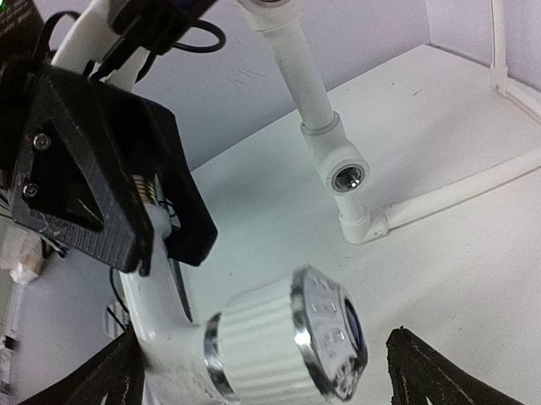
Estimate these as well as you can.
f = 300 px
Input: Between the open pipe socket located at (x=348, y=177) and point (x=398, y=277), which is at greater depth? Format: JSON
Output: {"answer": "point (x=398, y=277)"}
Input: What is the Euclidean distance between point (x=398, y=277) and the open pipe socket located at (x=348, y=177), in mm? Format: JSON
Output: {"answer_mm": 148}
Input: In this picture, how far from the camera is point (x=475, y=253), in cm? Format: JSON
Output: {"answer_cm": 27.4}
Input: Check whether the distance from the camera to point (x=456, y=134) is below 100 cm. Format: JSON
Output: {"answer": true}
